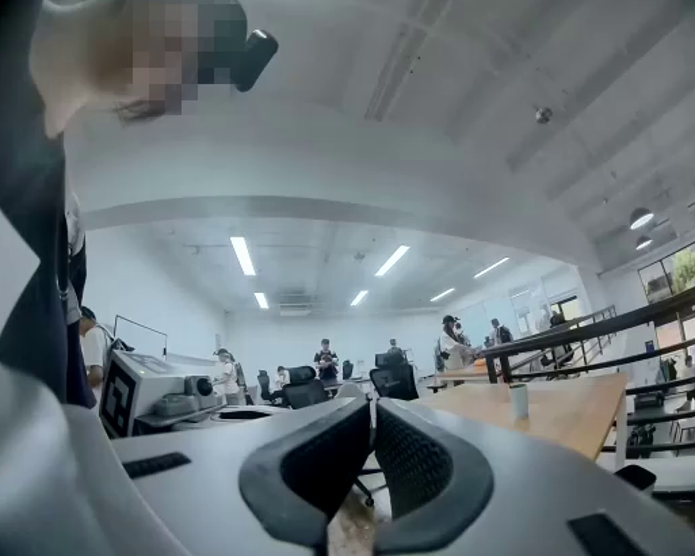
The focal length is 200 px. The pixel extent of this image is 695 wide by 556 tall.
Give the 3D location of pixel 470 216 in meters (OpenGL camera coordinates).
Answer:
(1.252, 0.667, -1.857)

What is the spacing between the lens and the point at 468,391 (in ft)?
3.881

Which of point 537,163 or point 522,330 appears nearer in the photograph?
point 537,163

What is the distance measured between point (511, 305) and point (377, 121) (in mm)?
5959

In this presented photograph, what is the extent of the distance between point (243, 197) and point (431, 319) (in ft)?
22.290

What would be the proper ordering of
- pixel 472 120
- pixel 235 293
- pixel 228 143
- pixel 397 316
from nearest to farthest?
pixel 228 143 < pixel 472 120 < pixel 235 293 < pixel 397 316

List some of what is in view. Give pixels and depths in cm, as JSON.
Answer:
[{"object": "cup", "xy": [518, 402], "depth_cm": 54.9}]

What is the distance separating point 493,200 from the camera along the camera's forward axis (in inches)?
86.24

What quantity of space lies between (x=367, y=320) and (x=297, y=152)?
570.1cm

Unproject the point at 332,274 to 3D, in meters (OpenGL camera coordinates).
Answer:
(-0.406, 0.094, -5.566)

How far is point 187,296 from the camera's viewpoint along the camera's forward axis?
14.190 ft

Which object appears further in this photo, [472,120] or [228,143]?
[472,120]

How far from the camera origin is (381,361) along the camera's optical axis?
7.174 ft

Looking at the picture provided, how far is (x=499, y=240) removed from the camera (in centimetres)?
210.9

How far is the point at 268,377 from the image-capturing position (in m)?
5.614

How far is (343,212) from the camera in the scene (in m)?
1.573

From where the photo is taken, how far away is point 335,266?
5.182 meters

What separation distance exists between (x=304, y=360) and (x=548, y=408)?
632.8cm
